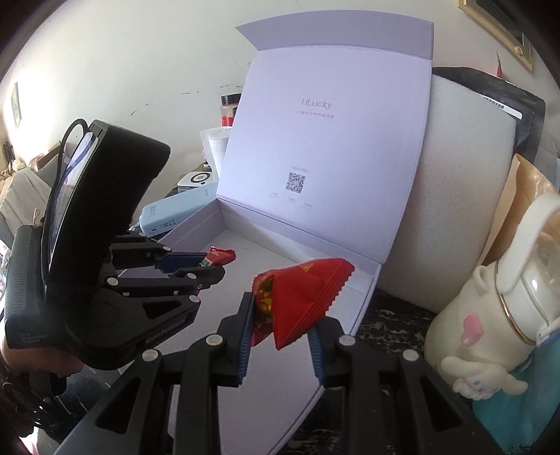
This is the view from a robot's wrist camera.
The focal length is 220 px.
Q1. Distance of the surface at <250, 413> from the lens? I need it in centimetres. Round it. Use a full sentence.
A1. The depth of the surface at <250, 413> is 14 cm.

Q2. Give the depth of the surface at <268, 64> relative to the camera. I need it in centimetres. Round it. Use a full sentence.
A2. The distance between the lens and the surface at <268, 64> is 21 cm.

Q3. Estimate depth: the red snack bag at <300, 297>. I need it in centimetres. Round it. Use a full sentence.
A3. Measured from the camera, the red snack bag at <300, 297> is 9 cm away.

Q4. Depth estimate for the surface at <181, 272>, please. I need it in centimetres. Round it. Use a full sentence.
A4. Relative to the camera, the surface at <181, 272> sits at a depth of 15 cm.

